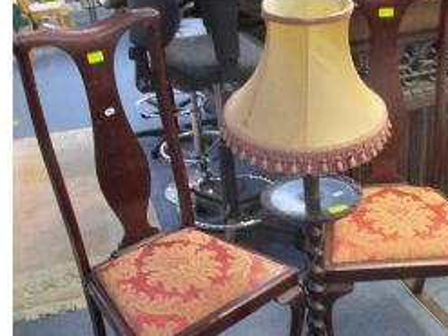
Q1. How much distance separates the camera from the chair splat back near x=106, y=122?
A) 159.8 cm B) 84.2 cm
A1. A) 159.8 cm

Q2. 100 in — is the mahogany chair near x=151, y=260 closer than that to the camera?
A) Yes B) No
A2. A) Yes

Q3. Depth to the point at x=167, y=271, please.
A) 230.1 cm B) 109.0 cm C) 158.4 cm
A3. C) 158.4 cm

